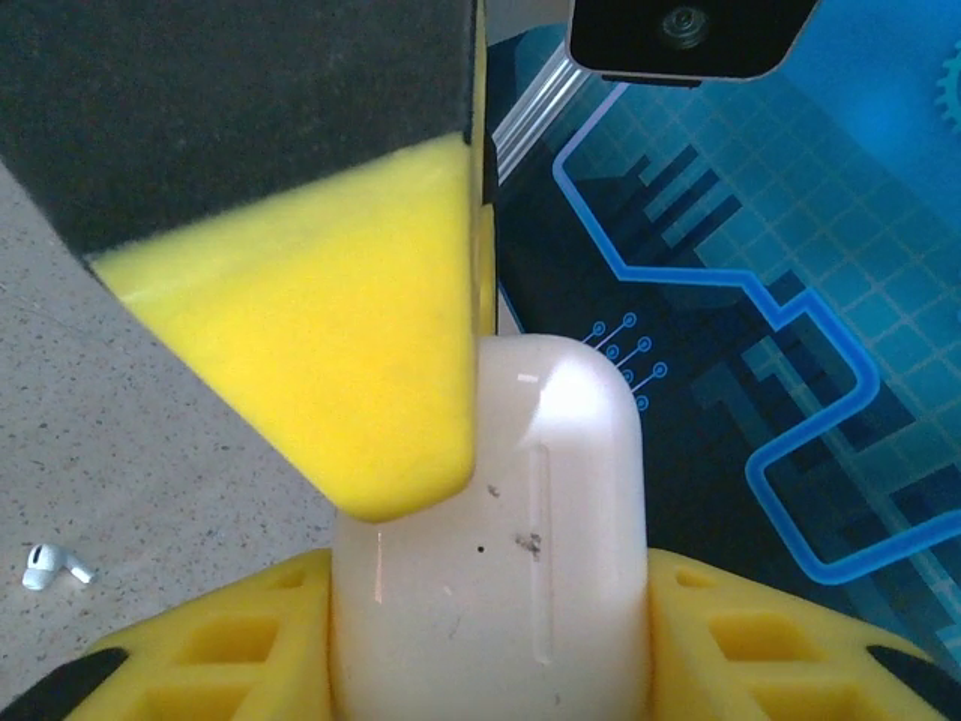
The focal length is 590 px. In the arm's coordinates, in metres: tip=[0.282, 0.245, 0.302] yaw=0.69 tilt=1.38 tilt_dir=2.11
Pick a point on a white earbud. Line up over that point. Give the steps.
White earbud: pixel (45, 562)
Spot straight below the gripper: (491, 584)
Gap right in the image ≈ -0.068 m
Gap up in the image ≈ 0.111 m
Image right, in the arm's axes = (cos(yaw), sin(yaw)) = (cos(0.69), sin(0.69)) = (0.771, 0.637)
Image up, in the arm's axes = (-sin(yaw), cos(yaw)) = (-0.637, 0.771)
Move = gap right × image right + gap up × image up = -0.068 × (0.771, 0.637) + 0.111 × (-0.637, 0.771) = (-0.123, 0.042) m
Goal = tip + move = (0.282, 0.245) + (-0.123, 0.042) = (0.159, 0.287) m
Distance to move = √((-0.123)² + 0.042²) = 0.130 m
Lined up before moving (within 0.02 m)? 0.130 ≥ 0.02, so no
